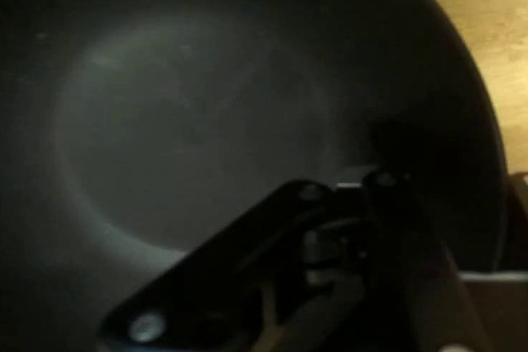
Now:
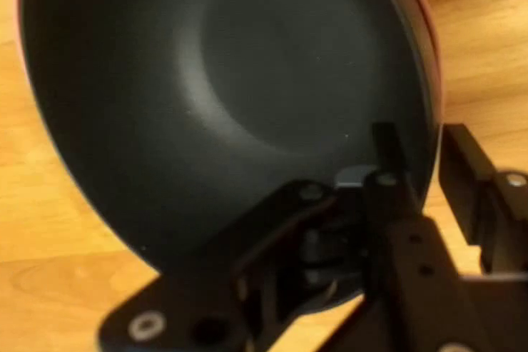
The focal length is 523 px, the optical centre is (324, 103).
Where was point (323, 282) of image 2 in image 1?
on the gripper
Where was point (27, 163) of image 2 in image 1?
out of view
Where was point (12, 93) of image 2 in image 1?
out of view
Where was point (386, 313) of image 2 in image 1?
on the gripper
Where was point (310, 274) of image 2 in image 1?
on the gripper
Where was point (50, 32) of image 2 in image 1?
out of view
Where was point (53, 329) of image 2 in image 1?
out of view
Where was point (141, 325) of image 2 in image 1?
on the gripper
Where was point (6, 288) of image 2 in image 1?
out of view
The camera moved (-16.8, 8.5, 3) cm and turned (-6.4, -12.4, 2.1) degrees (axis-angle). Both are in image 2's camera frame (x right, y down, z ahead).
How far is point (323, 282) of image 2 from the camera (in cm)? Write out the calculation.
In image 1: it moves with the camera, so can't triangulate
Depth ~ 12.2 cm
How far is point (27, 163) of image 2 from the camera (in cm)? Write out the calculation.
In image 1: out of view, so can't triangulate
Depth ~ 34.5 cm
